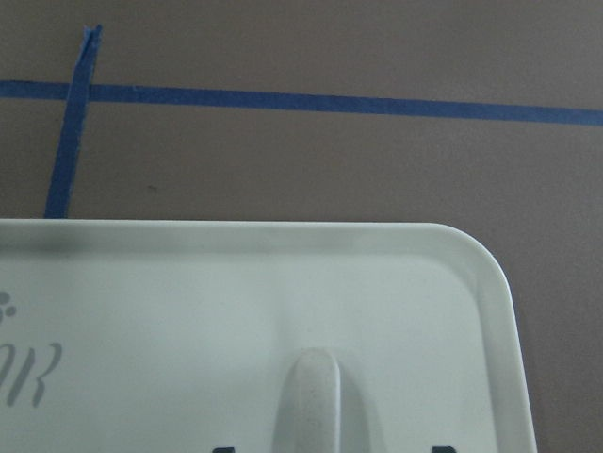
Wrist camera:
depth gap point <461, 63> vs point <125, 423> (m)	0.074
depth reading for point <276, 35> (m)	0.237
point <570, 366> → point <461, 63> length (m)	0.163
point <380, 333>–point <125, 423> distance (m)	0.108
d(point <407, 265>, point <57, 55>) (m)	0.202
